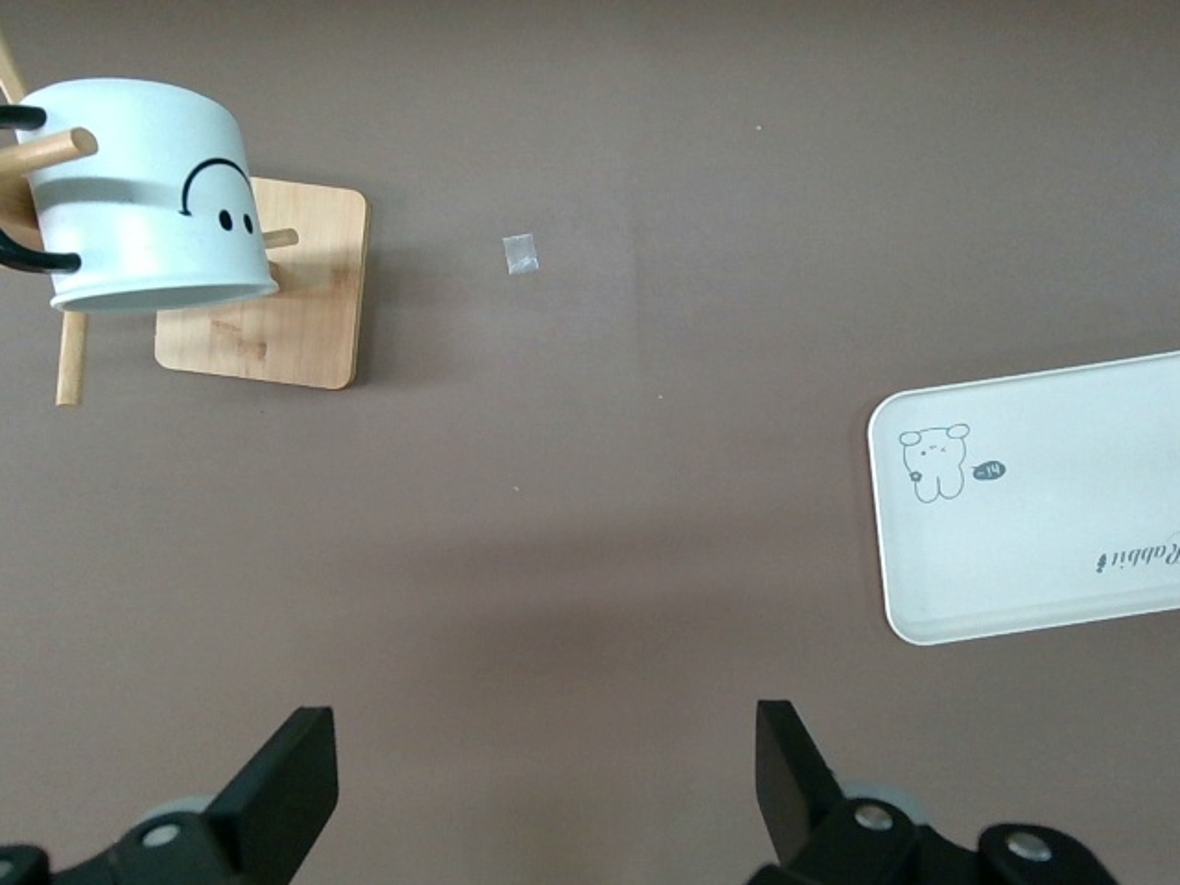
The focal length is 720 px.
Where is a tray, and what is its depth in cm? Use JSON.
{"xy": [1026, 489], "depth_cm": 59.7}
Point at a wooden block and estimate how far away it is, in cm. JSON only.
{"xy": [292, 336], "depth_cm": 57.2}
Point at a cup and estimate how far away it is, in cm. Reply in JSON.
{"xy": [150, 220], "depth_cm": 29.9}
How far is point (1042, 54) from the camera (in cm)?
56.6
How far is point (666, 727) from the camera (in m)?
0.615
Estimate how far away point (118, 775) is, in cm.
61.6
